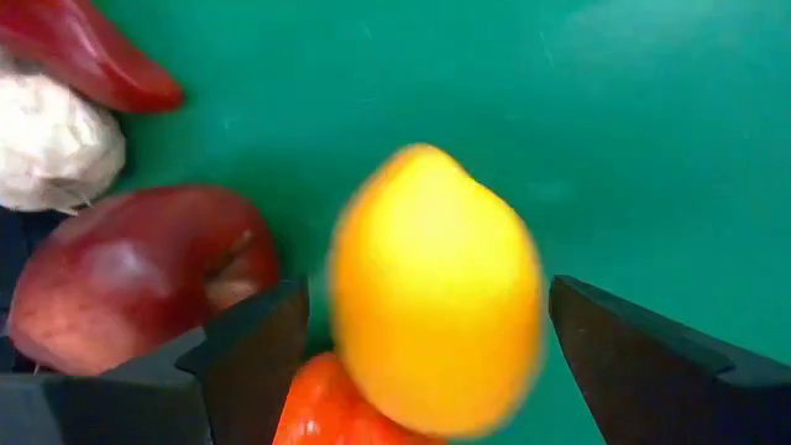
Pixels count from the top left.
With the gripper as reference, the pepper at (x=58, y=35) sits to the left.
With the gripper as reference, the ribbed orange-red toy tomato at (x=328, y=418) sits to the left.
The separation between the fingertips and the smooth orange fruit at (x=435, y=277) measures 0.4 inches.
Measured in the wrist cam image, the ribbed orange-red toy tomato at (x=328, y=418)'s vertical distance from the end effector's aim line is 1.7 inches down.
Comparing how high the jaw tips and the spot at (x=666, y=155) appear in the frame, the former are lower.
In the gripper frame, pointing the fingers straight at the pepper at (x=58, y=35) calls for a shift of 4.6 inches left and 2.7 inches up.
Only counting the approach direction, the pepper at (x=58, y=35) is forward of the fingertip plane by 1.6 inches.
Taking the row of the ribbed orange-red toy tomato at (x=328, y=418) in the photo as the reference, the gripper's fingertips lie above it.
